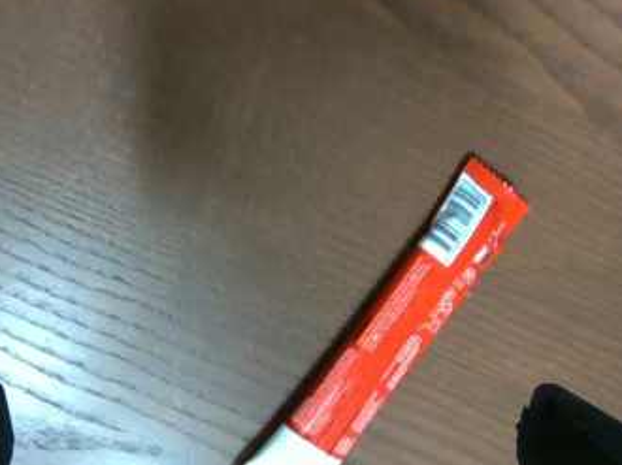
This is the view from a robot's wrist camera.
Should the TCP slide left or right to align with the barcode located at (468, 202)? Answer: right
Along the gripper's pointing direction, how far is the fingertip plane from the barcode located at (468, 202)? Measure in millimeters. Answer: around 137 mm
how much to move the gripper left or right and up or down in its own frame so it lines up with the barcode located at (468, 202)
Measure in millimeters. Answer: 79 mm right, then 29 mm down
